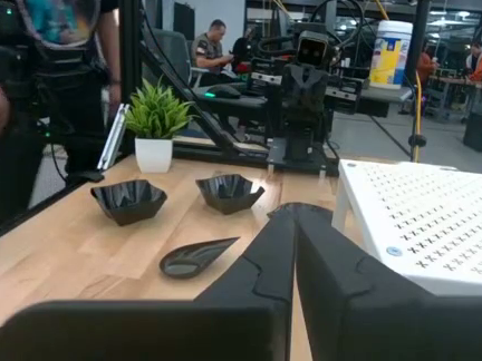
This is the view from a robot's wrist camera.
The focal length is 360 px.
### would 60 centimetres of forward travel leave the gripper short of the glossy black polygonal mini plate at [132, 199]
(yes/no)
no

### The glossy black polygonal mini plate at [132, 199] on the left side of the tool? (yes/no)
yes

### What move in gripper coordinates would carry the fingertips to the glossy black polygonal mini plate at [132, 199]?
left by 18.9 centimetres / down by 16.8 centimetres / forward by 35.4 centimetres

